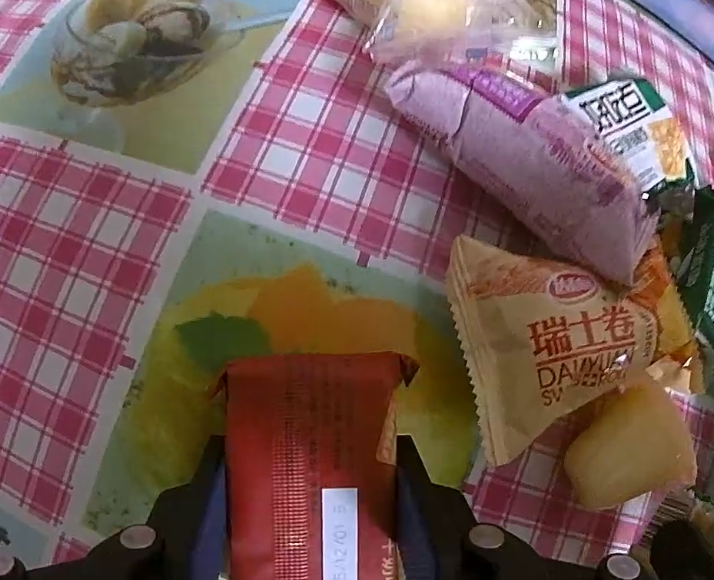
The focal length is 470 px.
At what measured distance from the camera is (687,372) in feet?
0.465

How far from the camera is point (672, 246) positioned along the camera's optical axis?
0.189 m

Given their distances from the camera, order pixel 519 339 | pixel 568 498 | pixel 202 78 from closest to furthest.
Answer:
pixel 519 339 < pixel 568 498 < pixel 202 78

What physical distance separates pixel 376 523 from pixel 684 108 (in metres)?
0.285

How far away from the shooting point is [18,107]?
15.3 centimetres

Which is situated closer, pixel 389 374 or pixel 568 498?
pixel 389 374

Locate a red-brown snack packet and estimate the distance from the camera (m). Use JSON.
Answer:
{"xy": [312, 485], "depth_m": 0.101}

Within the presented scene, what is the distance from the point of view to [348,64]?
181mm

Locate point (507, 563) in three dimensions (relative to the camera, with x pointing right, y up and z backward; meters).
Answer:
(0.028, -0.047, -0.069)

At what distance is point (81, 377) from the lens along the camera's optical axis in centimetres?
13.2

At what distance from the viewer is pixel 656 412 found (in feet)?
0.420

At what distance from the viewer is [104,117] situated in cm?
15.8

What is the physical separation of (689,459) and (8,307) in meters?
0.236

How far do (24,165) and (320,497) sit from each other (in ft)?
0.535

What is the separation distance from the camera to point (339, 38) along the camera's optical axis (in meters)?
0.185

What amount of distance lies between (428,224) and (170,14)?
150mm

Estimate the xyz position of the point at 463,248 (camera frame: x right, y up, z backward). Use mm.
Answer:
(33, 13, -143)

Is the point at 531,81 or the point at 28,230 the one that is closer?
the point at 28,230
